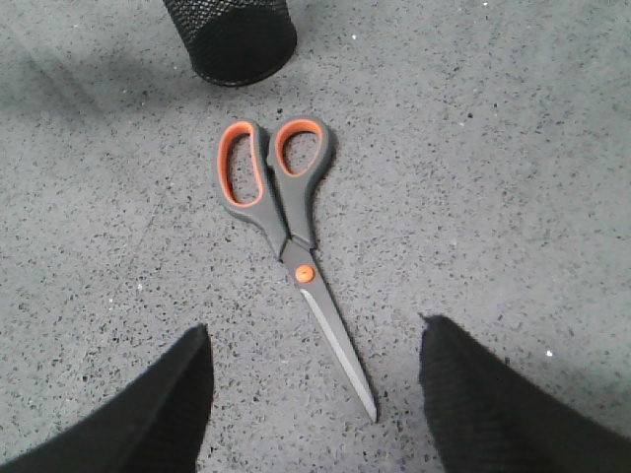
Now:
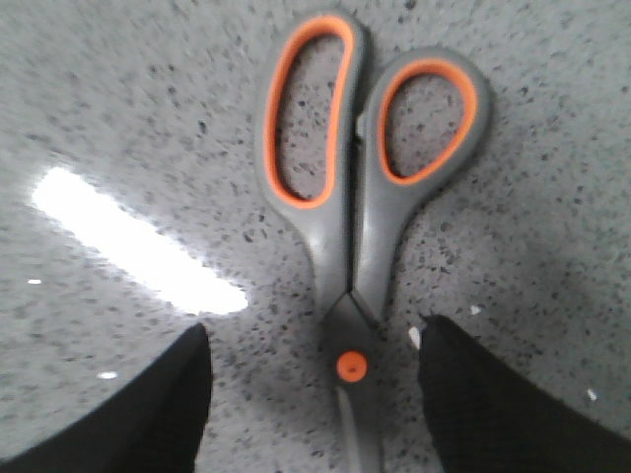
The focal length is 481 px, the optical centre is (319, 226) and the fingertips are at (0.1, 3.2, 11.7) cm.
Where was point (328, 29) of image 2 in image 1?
[240, 129]
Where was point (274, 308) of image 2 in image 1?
[253, 269]
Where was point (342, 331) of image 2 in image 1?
[293, 258]
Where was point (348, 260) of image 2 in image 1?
[284, 223]
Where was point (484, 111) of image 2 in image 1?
[327, 132]
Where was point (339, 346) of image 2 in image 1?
[294, 266]
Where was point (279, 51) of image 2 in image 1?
[219, 146]
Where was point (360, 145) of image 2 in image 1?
[273, 171]
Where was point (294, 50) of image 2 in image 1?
[226, 144]
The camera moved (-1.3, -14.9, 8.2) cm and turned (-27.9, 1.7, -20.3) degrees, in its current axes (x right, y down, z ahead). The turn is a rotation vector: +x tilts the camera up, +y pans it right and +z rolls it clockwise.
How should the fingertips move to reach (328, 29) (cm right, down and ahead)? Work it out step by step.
Same point in image 1: (240, 129)
Lens distortion: small
With the camera's turn undone = (240, 129) rotated by (27.9, -1.7, 20.3) degrees = (301, -198)
Shift in y = -198 - 29 = -227 px
Pixels from centre = -198 - 226 = -424 px
Depth = (focal length * move down - pixels from centre * move ahead) / shift = (481 * (-14.9) - (-424) * 8.2) / (-227) = (-7166.9 - (-3476.8)) / (-227) = -3690.1 / (-227) = 16.3 cm
Right of the camera = (x - centre x) * depth / focal length = (328 - 319) * 16.3 / 481 = 0.3 cm
Down from the camera = (y - centre y) * depth / focal length = (29 - 226) * 16.3 / 481 = -6.7 cm
From the fingertips = (right, down, depth) - fingertips = (0.3, -6.7, 16.3) - (0.1, 3.2, 11.7) = (0.2, -9.9, 4.6) cm
Is that point where the fingertips would close? no
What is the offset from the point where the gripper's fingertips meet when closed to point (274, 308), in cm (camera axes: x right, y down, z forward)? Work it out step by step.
Same point in image 1: (253, 269)
Lens distortion: small
With the camera's turn undone = (253, 269) rotated by (27.9, -1.7, 20.3) degrees = (264, -4)
Shift in y = -4 - 308 = -312 px
Pixels from centre = -4 - 226 = -230 px
Depth = (focal length * move down - pixels from centre * move ahead) / shift = (481 * (-14.9) - (-230) * 8.2) / (-312) = (-7166.9 - (-1886)) / (-312) = -5280.9 / (-312) = 16.9 cm
Right of the camera = (x - centre x) * depth / focal length = (274 - 319) * 16.9 / 481 = -1.6 cm
Down from the camera = (y - centre y) * depth / focal length = (308 - 226) * 16.9 / 481 = 2.9 cm
From the fingertips = (right, down, depth) - fingertips = (-1.6, 2.9, 16.9) - (0.1, 3.2, 11.7) = (-1.7, -0.3, 5.2) cm
Is that point where the fingertips would close? no
